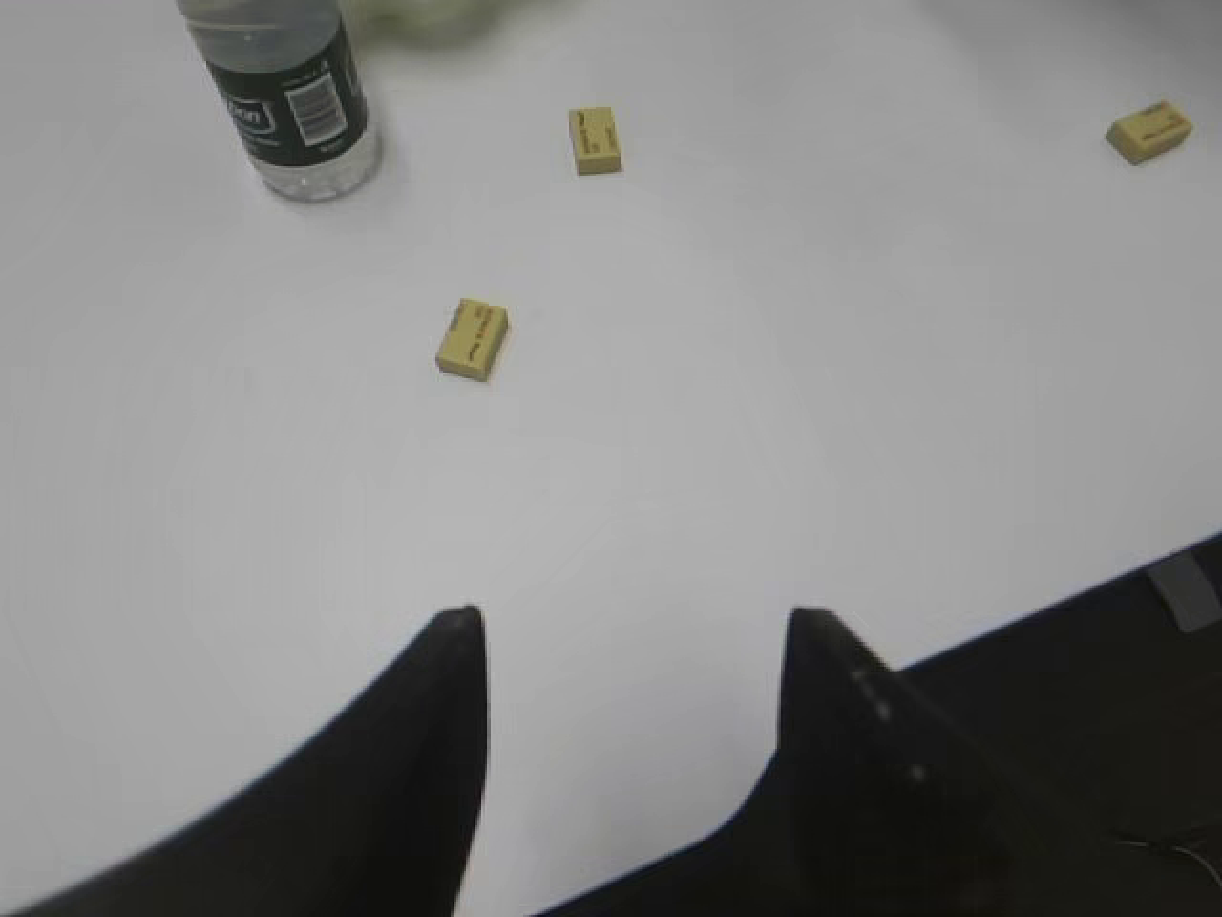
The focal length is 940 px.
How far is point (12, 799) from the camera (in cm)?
31.9
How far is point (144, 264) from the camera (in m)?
0.425
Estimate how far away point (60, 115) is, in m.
0.468
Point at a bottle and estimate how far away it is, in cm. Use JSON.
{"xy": [287, 96], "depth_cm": 38.6}
